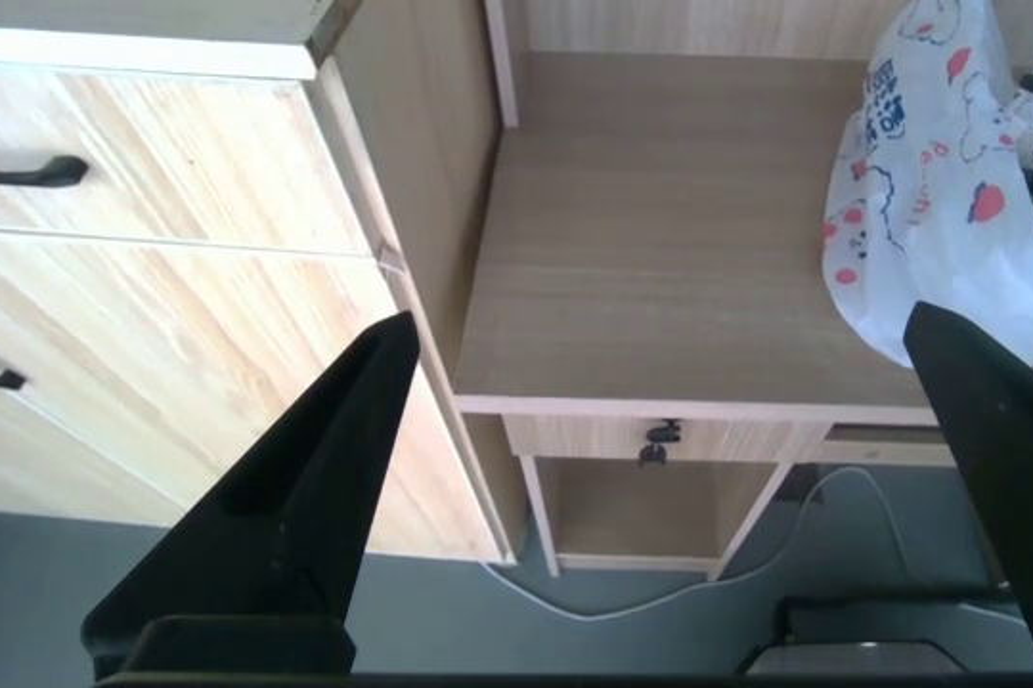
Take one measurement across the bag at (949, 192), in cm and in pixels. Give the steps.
Real span ~ 14.8 cm
Edge pixels: (826, 240), (1017, 167)
Span in pixels = sqrt((1017 - 826)**2 + (240 - 167)**2) = 204 px
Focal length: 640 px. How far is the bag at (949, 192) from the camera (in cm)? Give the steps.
Distance from the camera = focal length * real span / span in pixels = 640 * 14.8 / 204 = 46.4 cm
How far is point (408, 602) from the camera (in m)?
1.082
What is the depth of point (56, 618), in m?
1.098
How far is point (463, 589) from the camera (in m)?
1.092
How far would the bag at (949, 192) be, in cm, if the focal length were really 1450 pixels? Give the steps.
Distance from the camera = focal length * real span / span in pixels = 1450 * 14.8 / 204 = 105.2 cm
